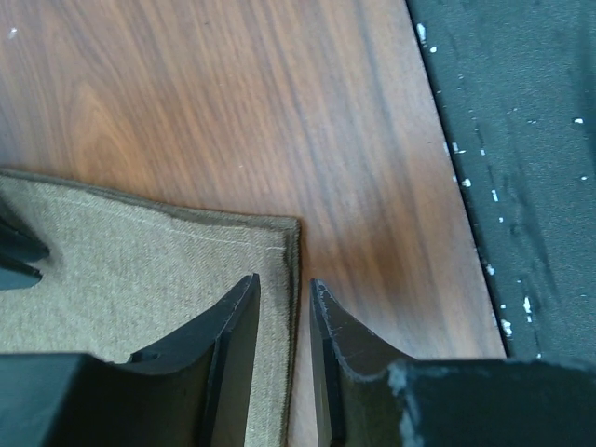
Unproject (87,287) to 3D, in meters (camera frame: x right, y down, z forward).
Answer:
(-0.132, 0.037, 0.220)

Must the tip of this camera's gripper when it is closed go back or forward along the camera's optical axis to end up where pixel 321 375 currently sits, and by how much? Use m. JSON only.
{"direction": "back", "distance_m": 0.069}

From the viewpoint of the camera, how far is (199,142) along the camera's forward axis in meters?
0.176

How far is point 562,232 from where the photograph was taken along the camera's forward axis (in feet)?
0.410

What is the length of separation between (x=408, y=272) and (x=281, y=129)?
0.268ft

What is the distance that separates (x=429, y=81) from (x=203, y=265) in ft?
0.438

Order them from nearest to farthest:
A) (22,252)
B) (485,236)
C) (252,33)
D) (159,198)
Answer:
(485,236) → (252,33) → (159,198) → (22,252)

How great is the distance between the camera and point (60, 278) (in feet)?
0.747

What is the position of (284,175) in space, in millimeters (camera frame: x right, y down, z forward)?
(-9, -23, 163)

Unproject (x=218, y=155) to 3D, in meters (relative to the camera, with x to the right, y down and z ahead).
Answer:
(-0.041, -0.034, 0.174)

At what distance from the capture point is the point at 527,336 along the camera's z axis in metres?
0.136

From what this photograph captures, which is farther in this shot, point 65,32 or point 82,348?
point 82,348

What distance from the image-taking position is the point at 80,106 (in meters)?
0.201

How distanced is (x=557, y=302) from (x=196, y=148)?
0.165 meters

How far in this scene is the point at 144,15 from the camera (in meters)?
0.175

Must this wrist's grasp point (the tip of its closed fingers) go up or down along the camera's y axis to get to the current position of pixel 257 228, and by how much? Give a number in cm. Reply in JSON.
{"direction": "up", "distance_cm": 2.3}

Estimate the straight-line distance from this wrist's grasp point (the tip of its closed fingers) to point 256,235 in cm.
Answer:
3.4

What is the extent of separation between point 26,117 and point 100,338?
0.468 feet

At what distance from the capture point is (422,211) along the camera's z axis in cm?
14.4

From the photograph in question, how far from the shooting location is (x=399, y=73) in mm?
138

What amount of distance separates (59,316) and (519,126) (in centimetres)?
27.6

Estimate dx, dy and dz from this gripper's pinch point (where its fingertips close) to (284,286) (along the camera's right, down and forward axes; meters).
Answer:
(-0.001, 0.004, 0.023)

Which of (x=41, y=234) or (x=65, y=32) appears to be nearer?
(x=65, y=32)

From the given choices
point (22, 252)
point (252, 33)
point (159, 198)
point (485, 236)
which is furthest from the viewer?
point (22, 252)

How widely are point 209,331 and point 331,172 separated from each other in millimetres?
89

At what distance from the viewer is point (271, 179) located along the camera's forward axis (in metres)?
0.166

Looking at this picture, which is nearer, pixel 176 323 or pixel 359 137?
pixel 359 137
